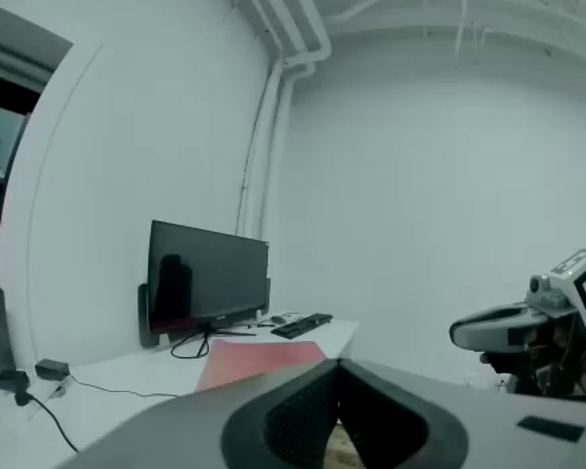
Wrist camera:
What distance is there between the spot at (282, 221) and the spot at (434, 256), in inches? 42.8in
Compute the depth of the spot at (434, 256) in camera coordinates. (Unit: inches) 41.7in
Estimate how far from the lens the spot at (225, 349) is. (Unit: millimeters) 727mm
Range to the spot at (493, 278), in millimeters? 869mm
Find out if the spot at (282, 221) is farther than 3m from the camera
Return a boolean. false
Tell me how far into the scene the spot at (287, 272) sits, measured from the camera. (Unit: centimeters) 146.6cm
